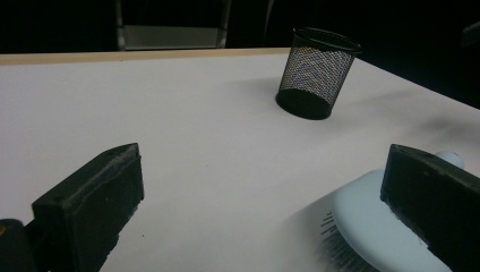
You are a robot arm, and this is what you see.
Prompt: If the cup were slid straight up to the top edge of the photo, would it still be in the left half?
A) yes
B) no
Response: B

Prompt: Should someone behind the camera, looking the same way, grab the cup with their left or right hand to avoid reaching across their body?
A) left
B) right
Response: B

